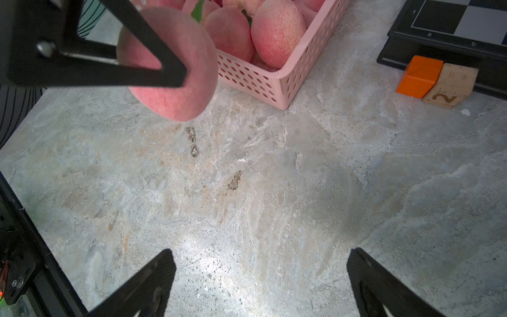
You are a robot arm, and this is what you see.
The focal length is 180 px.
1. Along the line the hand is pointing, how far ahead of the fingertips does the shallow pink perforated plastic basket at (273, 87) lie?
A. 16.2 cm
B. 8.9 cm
A. 16.2 cm
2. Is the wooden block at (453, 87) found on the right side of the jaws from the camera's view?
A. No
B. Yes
B. Yes
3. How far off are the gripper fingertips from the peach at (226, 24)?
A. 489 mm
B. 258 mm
B. 258 mm
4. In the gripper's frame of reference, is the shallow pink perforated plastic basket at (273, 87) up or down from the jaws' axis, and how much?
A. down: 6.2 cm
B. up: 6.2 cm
B. up: 6.2 cm
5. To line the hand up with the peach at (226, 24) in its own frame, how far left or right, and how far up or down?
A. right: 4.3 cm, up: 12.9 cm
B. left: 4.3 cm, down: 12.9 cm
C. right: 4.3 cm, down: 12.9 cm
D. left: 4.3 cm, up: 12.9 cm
D. left: 4.3 cm, up: 12.9 cm
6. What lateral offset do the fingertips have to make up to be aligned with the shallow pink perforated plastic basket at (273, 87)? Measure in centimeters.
right: 1.8 cm
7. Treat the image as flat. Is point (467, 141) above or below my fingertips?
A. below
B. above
B. above
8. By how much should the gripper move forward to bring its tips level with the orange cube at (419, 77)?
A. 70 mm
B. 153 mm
B. 153 mm
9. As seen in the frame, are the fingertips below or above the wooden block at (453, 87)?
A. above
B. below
B. below
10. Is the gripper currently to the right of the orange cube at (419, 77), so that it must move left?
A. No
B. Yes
A. No
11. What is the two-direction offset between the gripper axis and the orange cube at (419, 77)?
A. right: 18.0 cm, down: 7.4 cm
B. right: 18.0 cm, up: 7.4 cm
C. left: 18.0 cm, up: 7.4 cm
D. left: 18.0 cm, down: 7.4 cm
B. right: 18.0 cm, up: 7.4 cm
